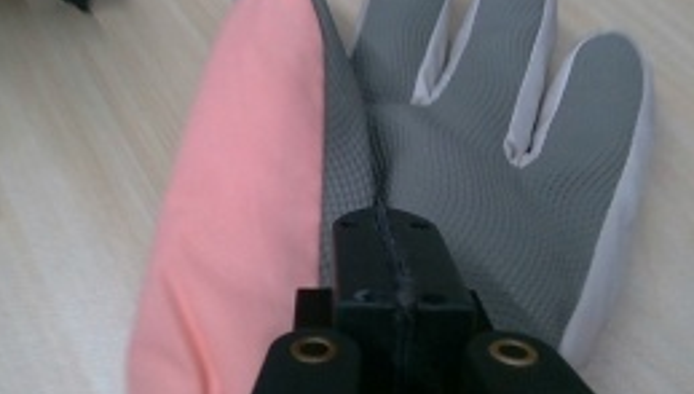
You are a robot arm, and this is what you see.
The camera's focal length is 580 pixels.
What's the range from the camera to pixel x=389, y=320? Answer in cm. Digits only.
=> 7.6
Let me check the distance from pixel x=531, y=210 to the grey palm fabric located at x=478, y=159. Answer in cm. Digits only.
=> 1.9
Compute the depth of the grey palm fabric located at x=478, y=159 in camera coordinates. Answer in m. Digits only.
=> 0.147
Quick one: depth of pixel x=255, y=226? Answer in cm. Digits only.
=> 13.2
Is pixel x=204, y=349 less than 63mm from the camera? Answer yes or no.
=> no
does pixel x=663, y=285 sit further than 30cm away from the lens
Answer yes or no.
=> no
